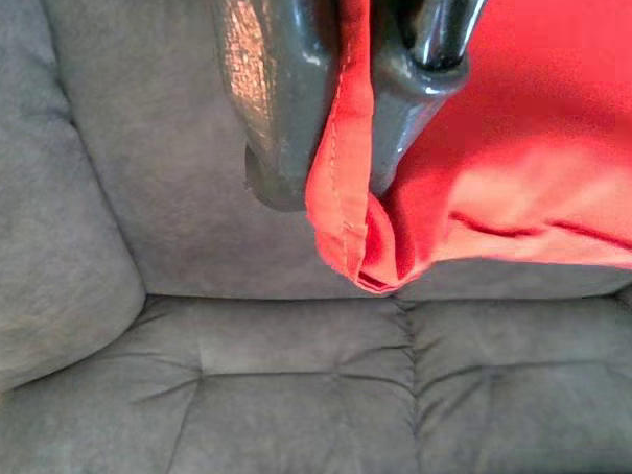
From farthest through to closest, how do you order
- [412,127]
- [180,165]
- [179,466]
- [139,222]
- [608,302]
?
[608,302]
[179,466]
[139,222]
[180,165]
[412,127]

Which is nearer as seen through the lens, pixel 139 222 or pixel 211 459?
pixel 139 222

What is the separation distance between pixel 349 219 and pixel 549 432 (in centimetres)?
92.4

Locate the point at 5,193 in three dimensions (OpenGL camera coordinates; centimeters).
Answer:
(-30.5, 4.3, -40.5)

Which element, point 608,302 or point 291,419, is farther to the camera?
point 608,302

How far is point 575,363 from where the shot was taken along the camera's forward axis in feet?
2.735

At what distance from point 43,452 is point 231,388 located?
277 mm

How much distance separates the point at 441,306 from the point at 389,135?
0.831m

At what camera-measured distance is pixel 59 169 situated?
43.5cm

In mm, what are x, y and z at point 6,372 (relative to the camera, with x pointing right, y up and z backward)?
(-462, -202, -621)

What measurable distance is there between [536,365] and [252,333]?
0.562m

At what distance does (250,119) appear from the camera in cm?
6.0

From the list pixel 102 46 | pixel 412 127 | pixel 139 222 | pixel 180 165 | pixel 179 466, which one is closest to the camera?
pixel 412 127

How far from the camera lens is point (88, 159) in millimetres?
472

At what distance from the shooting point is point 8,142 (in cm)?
37.8

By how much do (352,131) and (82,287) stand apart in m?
0.592

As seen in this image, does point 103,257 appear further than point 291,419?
No

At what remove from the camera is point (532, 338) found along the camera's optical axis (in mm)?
832

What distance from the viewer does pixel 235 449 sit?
0.670m

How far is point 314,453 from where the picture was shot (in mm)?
695

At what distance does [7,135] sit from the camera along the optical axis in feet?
1.224

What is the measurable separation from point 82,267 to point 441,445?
66.8 cm

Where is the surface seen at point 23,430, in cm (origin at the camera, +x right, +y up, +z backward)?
(-43.4, -28.7, -61.9)
